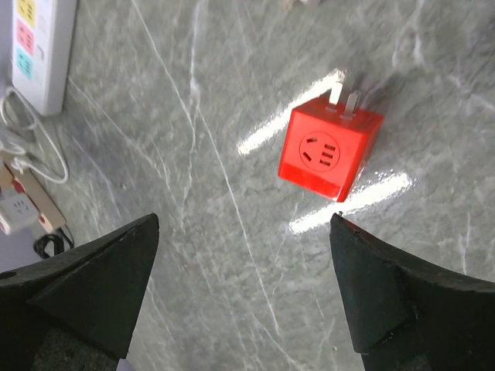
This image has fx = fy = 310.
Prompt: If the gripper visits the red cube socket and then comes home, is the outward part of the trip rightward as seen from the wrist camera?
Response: yes

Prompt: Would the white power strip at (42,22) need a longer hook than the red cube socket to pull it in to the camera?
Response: yes

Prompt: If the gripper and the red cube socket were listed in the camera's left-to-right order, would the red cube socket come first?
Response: no

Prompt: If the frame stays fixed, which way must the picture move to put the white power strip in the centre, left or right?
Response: right

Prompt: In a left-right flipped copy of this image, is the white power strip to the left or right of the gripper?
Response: right

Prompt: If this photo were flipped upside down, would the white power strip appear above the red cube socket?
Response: no

